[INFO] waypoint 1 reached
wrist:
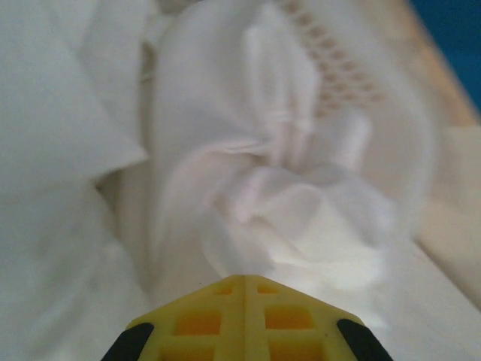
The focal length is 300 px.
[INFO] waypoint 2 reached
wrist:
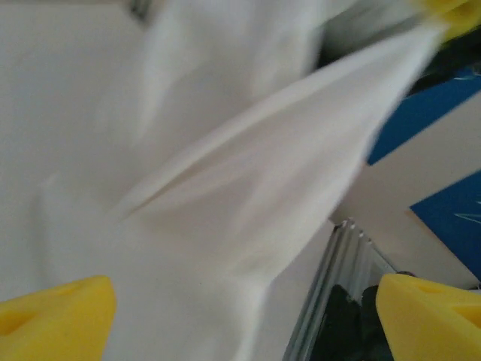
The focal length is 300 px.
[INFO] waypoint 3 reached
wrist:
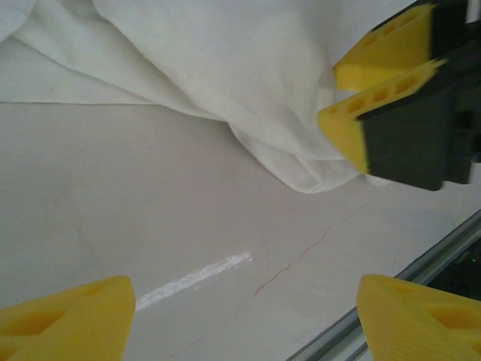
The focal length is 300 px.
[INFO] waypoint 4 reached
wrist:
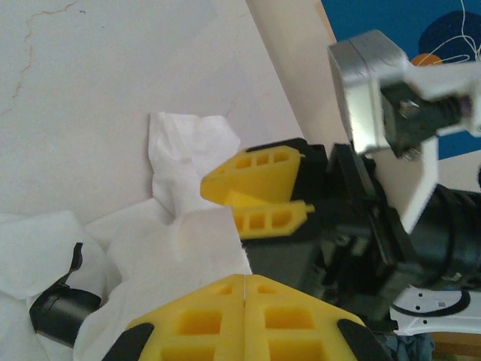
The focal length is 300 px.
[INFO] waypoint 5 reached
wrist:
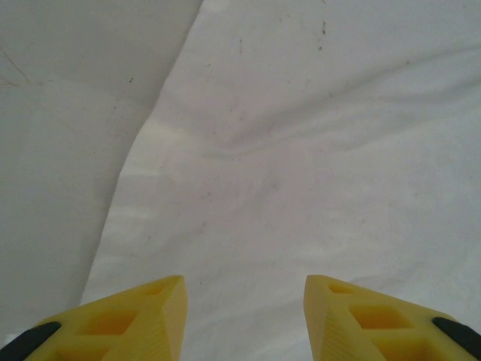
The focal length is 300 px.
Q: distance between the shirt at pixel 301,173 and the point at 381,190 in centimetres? 6.9
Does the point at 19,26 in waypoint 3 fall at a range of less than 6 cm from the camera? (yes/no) No.
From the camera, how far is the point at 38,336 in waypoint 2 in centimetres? 6.2
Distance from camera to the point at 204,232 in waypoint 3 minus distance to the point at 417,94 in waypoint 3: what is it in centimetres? 7.3
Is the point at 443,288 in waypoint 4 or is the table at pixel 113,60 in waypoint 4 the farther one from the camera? table at pixel 113,60 in waypoint 4
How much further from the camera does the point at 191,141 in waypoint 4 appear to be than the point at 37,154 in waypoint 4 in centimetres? 14.4
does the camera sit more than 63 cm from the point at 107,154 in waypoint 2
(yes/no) No.
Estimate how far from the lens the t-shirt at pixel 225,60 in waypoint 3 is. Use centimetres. 15.3
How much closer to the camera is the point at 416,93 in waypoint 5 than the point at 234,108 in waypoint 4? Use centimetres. 27.7
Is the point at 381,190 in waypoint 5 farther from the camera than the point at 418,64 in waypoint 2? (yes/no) Yes.
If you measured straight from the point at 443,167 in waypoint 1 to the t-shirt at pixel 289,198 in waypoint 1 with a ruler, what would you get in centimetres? 18.2
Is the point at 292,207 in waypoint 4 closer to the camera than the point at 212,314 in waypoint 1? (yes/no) No.
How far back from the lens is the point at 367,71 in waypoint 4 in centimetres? 10.6
